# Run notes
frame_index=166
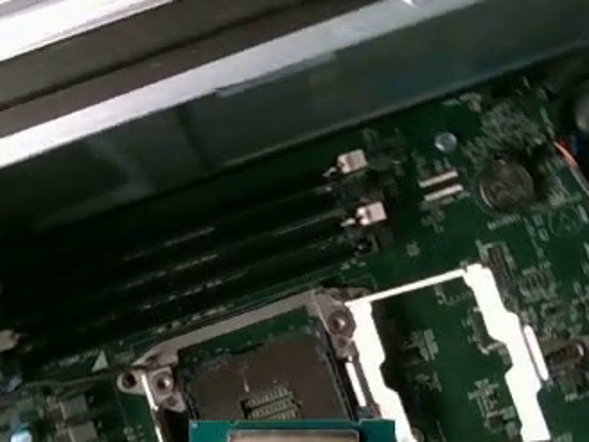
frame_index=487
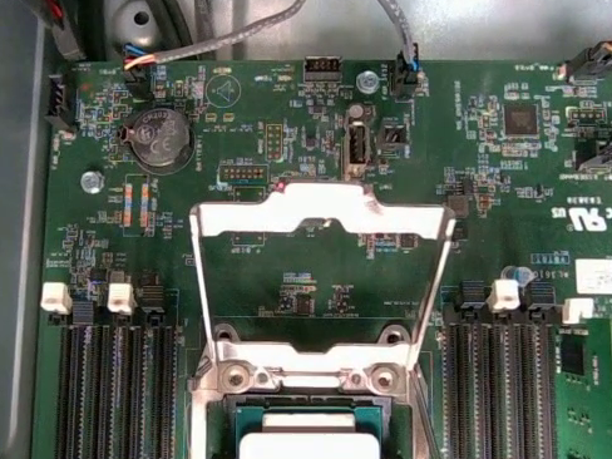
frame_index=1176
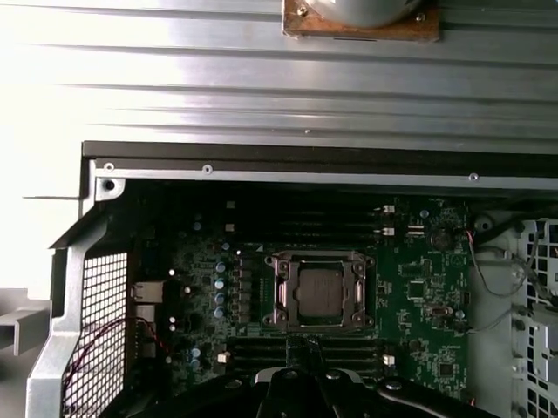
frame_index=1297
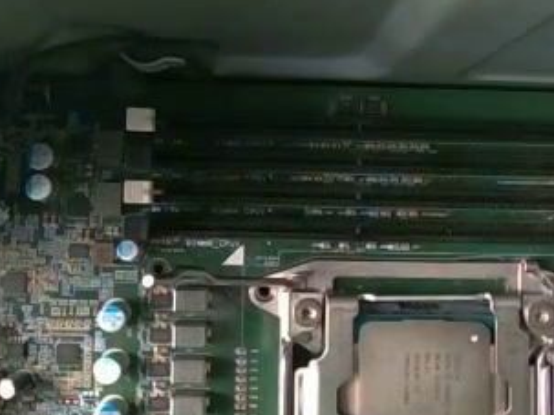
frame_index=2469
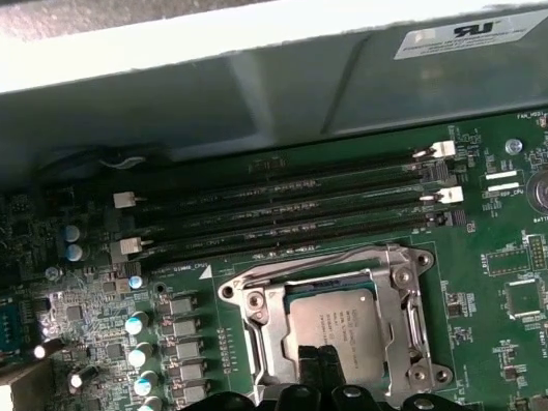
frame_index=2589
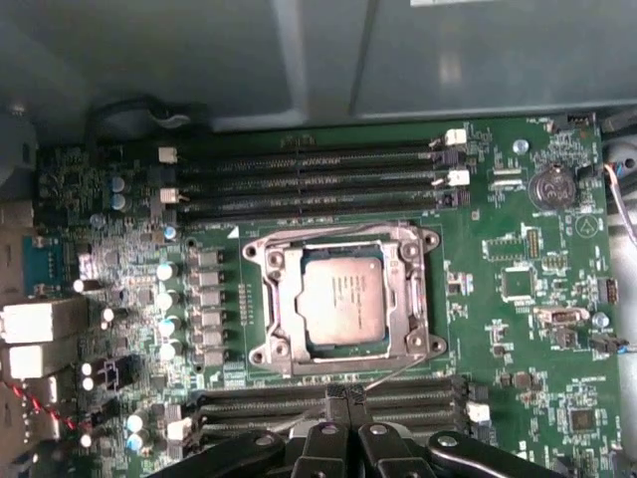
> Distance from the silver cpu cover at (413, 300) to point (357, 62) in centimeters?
11.7 centimeters.
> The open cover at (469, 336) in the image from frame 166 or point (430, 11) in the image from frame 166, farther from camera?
The open cover at (469, 336) in the image from frame 166.
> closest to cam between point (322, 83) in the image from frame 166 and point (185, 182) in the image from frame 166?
Point (322, 83) in the image from frame 166.
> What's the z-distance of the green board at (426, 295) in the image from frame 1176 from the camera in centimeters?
32.6 centimeters.
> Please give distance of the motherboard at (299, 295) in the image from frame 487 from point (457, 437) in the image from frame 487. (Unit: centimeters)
6.7 centimeters.
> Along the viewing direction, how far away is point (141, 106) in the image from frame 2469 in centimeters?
12.1 centimeters.
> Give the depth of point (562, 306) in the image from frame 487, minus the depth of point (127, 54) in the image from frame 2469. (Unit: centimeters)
10.4 centimeters.
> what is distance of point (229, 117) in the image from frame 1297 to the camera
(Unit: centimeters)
22.0 centimeters.
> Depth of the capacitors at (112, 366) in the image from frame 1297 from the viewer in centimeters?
21.5 centimeters.
